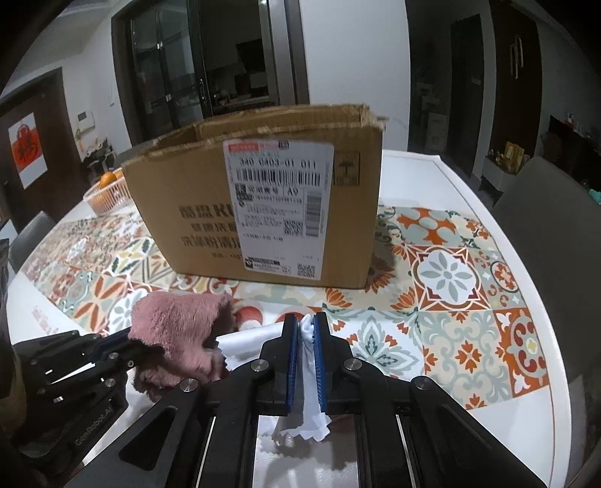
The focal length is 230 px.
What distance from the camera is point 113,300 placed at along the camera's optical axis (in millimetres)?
231

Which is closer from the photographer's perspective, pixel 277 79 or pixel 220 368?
pixel 220 368

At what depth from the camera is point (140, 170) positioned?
0.15 m

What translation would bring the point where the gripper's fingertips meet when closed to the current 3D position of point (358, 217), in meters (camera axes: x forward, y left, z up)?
(0.029, -0.038, 0.066)

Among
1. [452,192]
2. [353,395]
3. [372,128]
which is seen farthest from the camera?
[452,192]

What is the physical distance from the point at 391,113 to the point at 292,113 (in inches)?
46.53

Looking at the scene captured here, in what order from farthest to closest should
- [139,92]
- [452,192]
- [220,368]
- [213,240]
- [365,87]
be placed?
[139,92] → [365,87] → [452,192] → [213,240] → [220,368]

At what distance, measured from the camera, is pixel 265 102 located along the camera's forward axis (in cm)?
268.5

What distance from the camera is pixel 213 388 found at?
0.227ft

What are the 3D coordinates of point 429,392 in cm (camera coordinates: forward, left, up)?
(6.0, -4.2, -4.5)

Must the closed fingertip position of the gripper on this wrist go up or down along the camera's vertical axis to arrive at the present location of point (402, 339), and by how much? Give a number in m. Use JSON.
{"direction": "down", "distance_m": 0.031}

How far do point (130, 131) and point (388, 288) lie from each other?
7.235 ft

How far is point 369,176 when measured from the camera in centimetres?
13.5

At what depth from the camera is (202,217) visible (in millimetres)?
182

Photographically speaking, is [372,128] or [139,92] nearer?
[372,128]

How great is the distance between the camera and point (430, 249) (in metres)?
0.25

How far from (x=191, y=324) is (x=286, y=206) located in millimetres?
109

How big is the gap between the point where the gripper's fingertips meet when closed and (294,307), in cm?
8.2

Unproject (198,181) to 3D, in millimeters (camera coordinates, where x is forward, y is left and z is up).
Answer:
(157, 80, 58)

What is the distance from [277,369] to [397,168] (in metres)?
0.47

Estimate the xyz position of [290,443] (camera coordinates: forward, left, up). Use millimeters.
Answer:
(122, 9, -126)

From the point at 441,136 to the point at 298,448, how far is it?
3.63 metres

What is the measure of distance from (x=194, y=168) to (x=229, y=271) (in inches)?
4.48

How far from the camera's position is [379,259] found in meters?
0.24

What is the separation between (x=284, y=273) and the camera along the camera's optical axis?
0.705ft

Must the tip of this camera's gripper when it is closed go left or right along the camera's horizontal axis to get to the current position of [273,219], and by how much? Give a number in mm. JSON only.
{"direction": "left", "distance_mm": 24}

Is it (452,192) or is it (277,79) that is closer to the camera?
(452,192)
